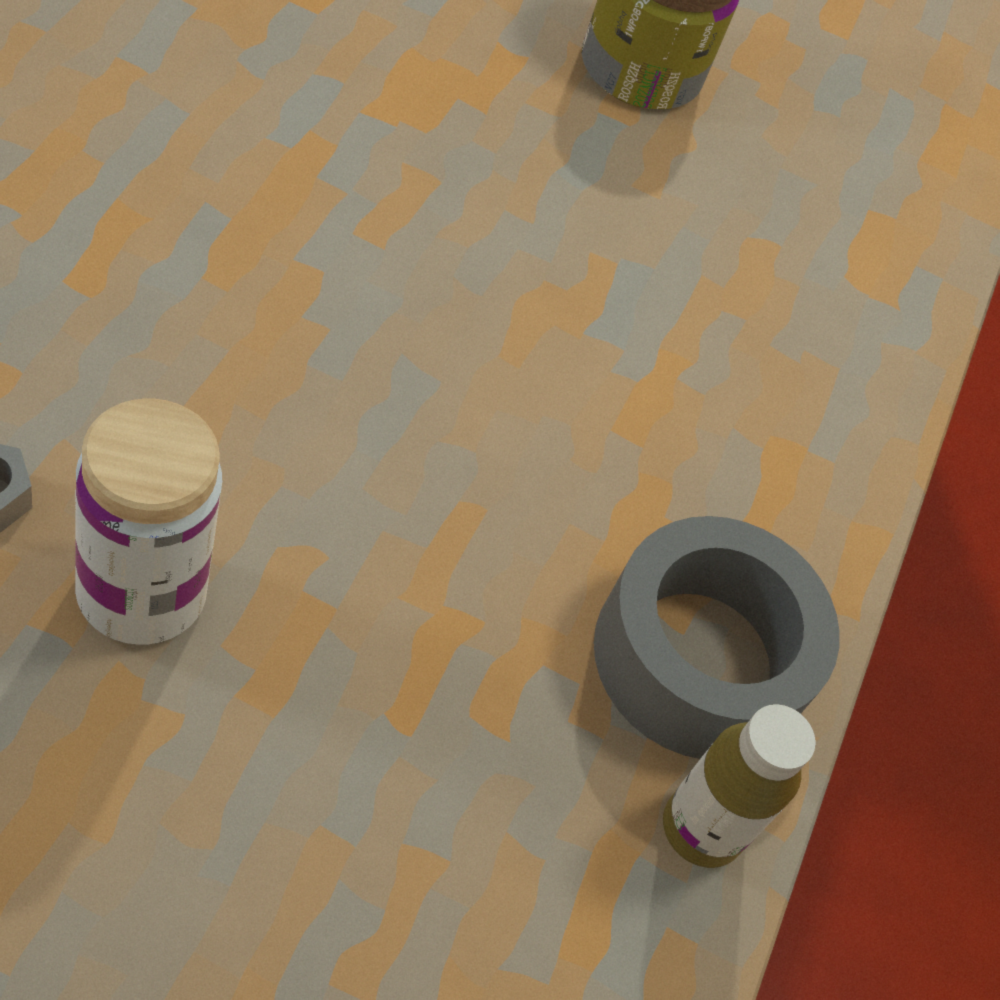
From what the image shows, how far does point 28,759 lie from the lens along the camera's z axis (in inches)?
28.74

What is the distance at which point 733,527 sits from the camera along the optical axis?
0.826m

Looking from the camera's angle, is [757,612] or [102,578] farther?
[757,612]

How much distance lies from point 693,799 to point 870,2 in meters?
0.674

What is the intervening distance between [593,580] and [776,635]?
0.098 meters

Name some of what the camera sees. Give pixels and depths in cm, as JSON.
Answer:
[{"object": "bottle", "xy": [739, 786], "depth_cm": 71.0}]

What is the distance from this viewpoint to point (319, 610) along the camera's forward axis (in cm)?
80.3

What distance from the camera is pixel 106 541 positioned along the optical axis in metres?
0.694

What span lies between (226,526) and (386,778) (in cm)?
15.5

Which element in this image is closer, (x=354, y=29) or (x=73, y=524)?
(x=73, y=524)

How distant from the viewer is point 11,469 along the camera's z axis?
784 millimetres

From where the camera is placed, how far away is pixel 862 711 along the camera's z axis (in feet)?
5.475

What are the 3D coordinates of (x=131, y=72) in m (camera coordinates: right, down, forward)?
(-0.221, -0.256, 0.971)

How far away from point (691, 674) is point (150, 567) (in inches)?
10.18

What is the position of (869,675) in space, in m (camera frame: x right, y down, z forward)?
(0.386, 0.184, 1.695)

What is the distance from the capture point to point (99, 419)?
0.688 m

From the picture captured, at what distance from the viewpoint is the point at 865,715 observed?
1.667 meters

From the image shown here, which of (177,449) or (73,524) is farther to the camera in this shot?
(73,524)
